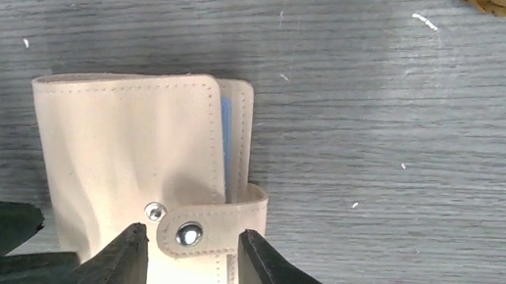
### Are my fingertips within 90mm of the card holder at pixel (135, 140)? Return a boolean.
True

